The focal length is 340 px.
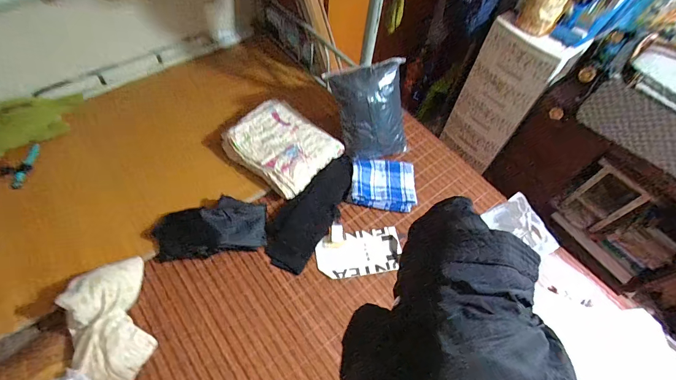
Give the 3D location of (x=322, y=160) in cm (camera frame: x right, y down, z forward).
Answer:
(-6.3, -11.8, 139.3)

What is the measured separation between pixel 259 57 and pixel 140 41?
53.4cm

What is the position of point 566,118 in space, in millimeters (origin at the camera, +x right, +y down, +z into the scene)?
(917, -287, 1380)

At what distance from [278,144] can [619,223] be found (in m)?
1.469

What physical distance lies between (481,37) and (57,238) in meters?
1.853

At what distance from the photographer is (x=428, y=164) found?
4.926 ft

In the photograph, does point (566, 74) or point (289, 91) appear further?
point (289, 91)

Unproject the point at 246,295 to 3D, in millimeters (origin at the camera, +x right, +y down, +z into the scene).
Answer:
(-312, 360, 1169)

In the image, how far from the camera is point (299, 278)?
1204 mm

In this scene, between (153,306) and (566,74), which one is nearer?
(153,306)

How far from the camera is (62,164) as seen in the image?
52.19 inches

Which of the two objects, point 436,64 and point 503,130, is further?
point 436,64

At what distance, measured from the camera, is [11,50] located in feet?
4.266

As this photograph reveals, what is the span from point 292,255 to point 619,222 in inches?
54.03

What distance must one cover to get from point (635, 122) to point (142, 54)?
6.558ft

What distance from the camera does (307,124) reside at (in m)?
1.464

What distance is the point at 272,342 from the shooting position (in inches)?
43.30

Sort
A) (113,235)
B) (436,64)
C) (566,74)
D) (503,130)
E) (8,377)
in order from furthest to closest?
(436,64), (503,130), (566,74), (113,235), (8,377)

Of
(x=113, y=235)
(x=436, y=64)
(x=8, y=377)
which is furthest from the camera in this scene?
(x=436, y=64)

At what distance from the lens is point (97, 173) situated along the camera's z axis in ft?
4.370

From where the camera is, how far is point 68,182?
130.1 cm

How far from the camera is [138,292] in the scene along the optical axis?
1120mm

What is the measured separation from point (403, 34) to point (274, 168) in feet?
3.911
